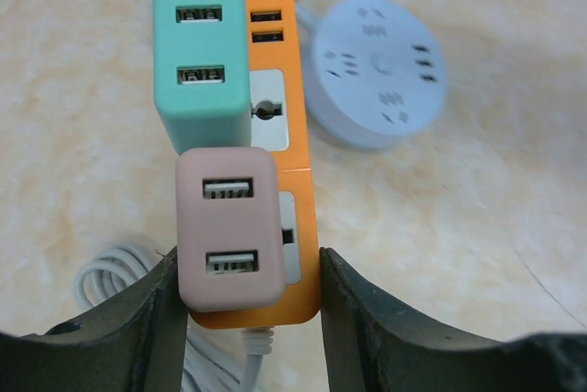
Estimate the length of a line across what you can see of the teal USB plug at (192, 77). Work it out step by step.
Physical span ≈ 2.4 cm
Edge pixels: (153, 77), (249, 77)
Span in pixels = 249 - 153 = 96 px
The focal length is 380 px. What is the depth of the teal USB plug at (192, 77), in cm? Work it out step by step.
Depth = focal length · physical span / span in pixels = 380 · 2.4 / 96 = 9.5 cm
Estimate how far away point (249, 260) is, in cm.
9.0
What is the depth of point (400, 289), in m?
0.269
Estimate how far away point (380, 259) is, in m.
0.276
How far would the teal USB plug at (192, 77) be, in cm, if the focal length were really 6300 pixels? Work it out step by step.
Depth = focal length · physical span / span in pixels = 6300 · 2.4 / 96 = 157.5 cm
